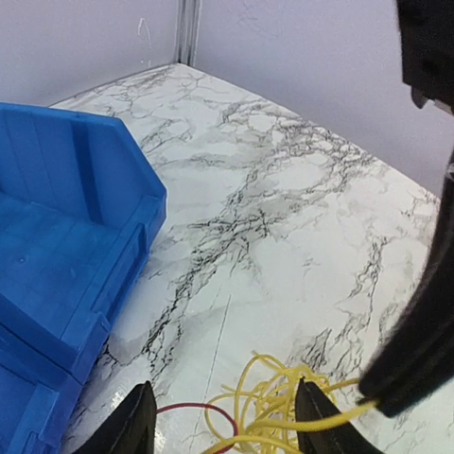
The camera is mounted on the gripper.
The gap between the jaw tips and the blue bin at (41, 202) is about 0.28 metres.
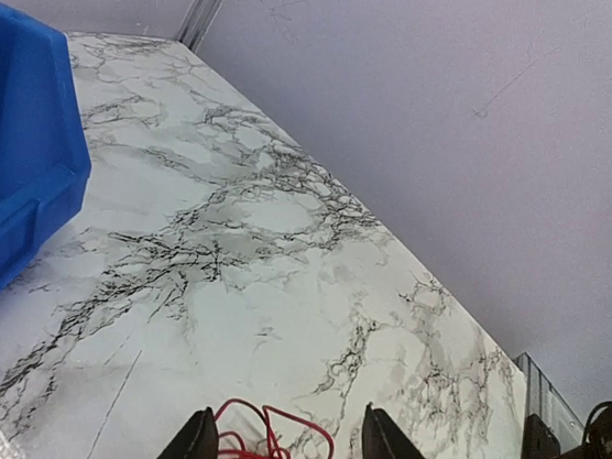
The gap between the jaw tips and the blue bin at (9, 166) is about 0.19 metres.
